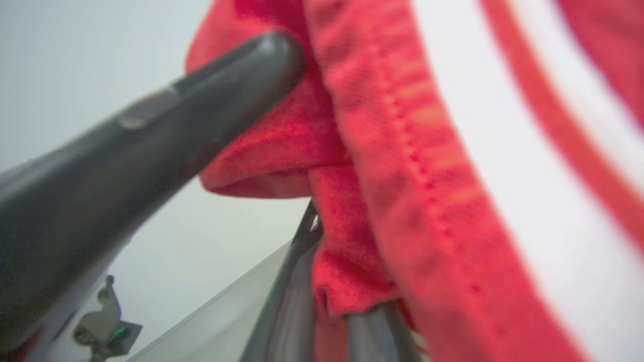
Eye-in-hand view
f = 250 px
Question: Camera-to-point at 161,247 range (meters)? Roughly is fine.
Answer: 0.58

Question: Can you tell how far the point at 109,74 is from the camera (meters)? Roughly is fine.
Answer: 0.48

Question: Which one is less deep in the scene, the point at 199,199 or the point at 160,56?
Answer: point at 160,56

Question: What's nearer the camera in this picture, the point at 174,290 or the point at 66,46?
Answer: point at 66,46

Question: distance from camera to the point at 77,21 (meters)? Roughly is fine.
Answer: 0.45

Question: What is the direct line distance between the point at 66,46 and the point at 174,290 (meters)? Roughly is fine.
Answer: 0.56

Question: If you measured straight from the point at 109,74 to the point at 199,199 with a ruler, what would you get (meters)? Roughly is fine.
Answer: 0.32

